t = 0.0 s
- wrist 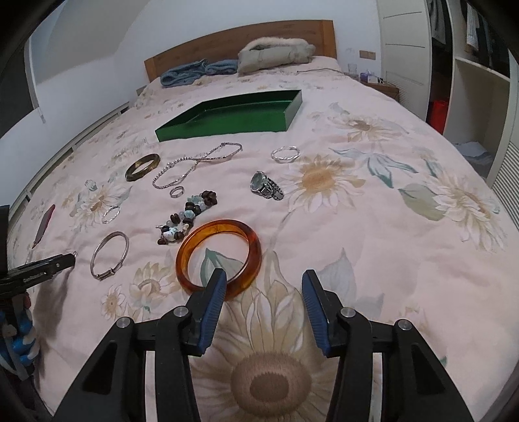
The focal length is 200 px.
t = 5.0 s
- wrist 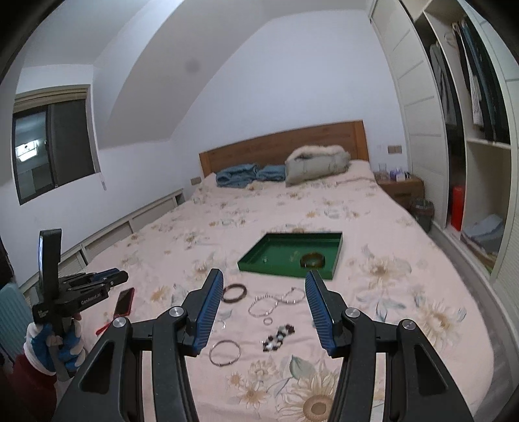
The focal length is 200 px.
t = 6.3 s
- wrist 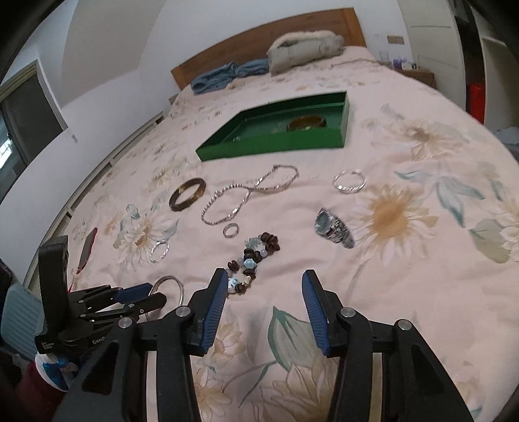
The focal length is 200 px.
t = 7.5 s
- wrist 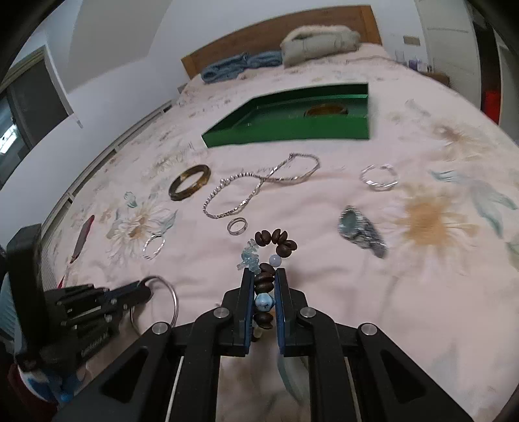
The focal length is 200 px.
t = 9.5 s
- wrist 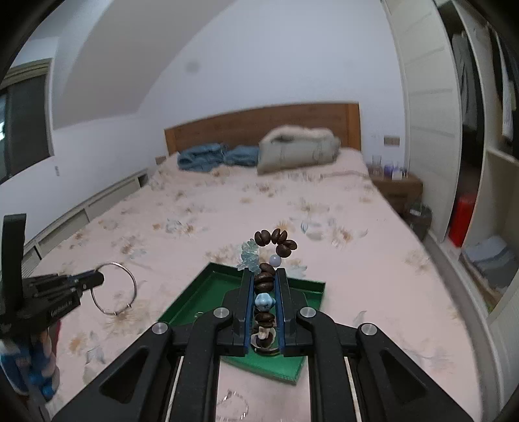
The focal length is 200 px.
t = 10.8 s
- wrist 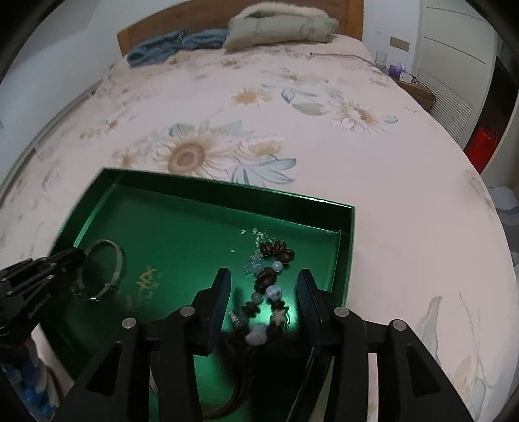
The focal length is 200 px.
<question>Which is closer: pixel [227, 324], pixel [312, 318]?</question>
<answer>pixel [312, 318]</answer>
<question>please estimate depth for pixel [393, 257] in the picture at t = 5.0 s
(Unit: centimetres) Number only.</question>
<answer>48.0</answer>
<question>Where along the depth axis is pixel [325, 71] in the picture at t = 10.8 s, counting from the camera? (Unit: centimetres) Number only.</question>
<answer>44.5</answer>
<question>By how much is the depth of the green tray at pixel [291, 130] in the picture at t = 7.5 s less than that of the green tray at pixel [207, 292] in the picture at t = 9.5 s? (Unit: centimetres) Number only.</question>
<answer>19.2</answer>
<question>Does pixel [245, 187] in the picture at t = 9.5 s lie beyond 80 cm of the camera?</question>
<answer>yes</answer>
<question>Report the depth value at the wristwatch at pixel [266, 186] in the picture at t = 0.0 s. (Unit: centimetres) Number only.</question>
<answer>21.4</answer>
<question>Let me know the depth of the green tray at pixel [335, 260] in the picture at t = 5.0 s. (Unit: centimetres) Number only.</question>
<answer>51.9</answer>
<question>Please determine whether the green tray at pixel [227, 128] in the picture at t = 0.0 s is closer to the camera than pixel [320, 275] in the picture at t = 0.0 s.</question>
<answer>no</answer>
